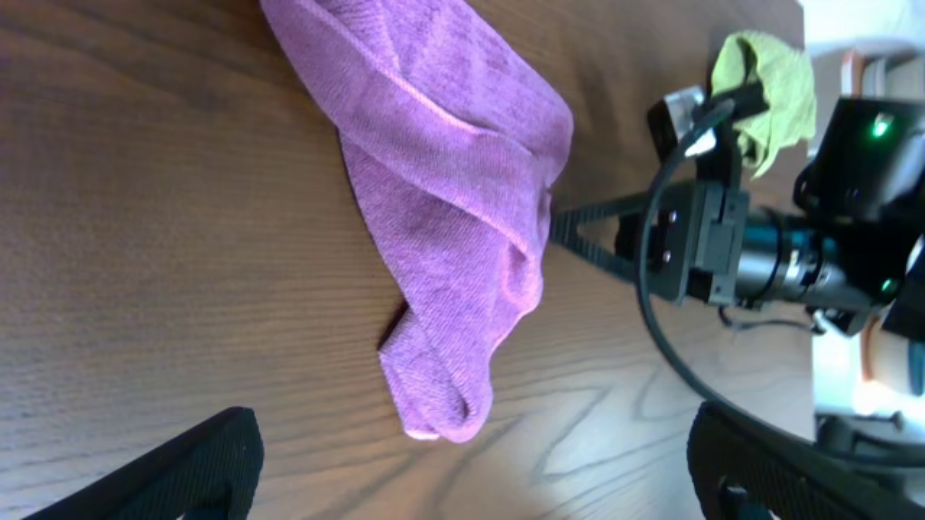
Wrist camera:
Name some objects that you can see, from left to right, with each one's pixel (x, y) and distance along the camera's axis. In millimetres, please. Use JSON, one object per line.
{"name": "purple cloth", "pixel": [454, 148], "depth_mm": 260}
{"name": "green cloth", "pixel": [785, 72], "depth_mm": 552}

